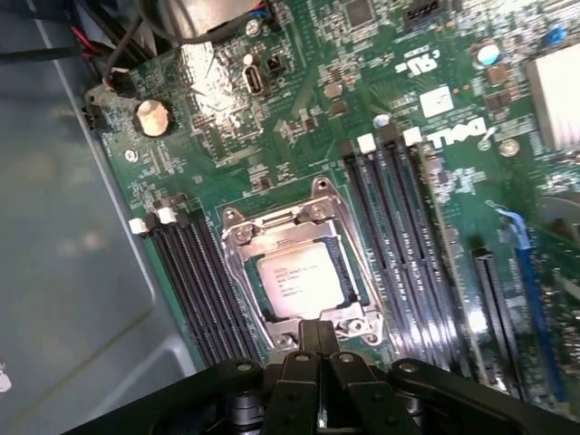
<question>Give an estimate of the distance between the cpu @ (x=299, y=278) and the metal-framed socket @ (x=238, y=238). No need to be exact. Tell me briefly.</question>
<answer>Close to 0.04 m.</answer>
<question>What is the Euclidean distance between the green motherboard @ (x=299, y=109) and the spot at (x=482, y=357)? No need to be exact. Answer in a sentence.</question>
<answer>They're about 0.17 m apart.</answer>
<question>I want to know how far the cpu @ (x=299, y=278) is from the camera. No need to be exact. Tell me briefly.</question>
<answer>Roughly 0.20 m.</answer>
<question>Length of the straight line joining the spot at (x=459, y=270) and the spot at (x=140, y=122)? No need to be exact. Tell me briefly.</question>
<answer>Approximately 0.20 m.</answer>
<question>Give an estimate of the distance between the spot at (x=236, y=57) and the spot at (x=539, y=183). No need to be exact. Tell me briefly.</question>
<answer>About 0.17 m.</answer>
